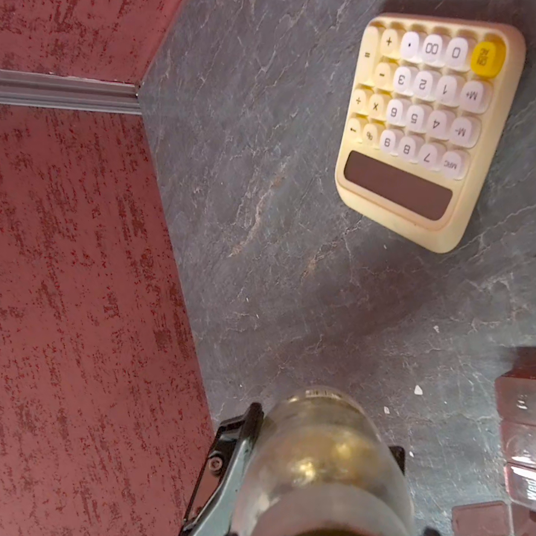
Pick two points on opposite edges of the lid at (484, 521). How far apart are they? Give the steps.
True span ≈ 4.1 cm
Edges: (452, 525), (509, 519)
Span in pixels = √((509 - 452)² + (525 - 519)²) = 57 px
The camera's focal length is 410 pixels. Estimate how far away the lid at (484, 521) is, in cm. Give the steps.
Depth = focal length · true span / span in pixels = 410 · 4.1 / 57 = 29.5 cm
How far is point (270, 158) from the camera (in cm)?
45.5
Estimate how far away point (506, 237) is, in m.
0.272
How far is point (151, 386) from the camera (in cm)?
76.3
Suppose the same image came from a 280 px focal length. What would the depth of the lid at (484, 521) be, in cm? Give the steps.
Depth = focal length · true span / span in pixels = 280 · 4.1 / 57 = 20.1 cm
